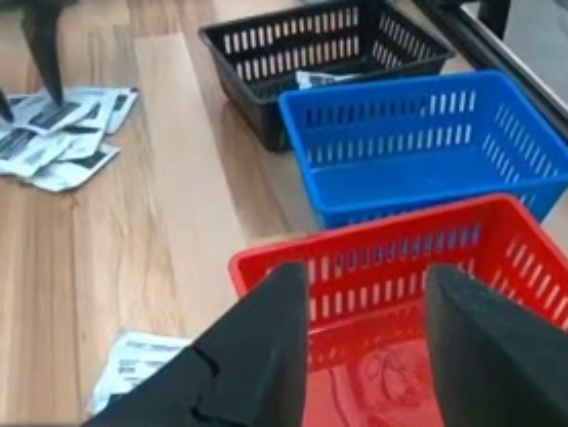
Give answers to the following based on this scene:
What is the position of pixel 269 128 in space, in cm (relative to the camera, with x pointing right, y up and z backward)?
(-0.9, 5.7, -43.8)

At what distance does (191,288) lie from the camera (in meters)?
0.37

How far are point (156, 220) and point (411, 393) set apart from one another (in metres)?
0.18

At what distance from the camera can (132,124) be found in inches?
19.06

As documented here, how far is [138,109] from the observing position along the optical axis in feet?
1.63

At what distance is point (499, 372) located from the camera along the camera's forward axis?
7.6 cm

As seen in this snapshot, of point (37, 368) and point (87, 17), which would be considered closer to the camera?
point (37, 368)

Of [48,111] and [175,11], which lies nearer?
[48,111]

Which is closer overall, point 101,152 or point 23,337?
point 23,337

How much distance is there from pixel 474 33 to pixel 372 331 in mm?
325

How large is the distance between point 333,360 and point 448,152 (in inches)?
7.36

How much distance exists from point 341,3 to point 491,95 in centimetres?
15.5

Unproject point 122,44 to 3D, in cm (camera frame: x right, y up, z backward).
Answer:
(-14.0, 14.7, -57.1)

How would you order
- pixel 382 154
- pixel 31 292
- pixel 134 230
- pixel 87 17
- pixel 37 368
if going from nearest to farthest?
pixel 37 368 < pixel 31 292 < pixel 134 230 < pixel 382 154 < pixel 87 17

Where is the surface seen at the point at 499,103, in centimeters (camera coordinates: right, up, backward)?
(14.0, 7.2, -42.4)

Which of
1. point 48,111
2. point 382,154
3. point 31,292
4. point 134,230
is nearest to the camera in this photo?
point 31,292

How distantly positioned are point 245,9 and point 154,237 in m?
0.30

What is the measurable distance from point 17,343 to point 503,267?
252 mm

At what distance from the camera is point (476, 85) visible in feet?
1.40

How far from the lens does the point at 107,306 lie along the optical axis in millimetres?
362

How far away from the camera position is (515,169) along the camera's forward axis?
409 millimetres

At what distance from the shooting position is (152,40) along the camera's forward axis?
57.4cm

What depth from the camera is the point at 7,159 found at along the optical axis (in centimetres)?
45.0
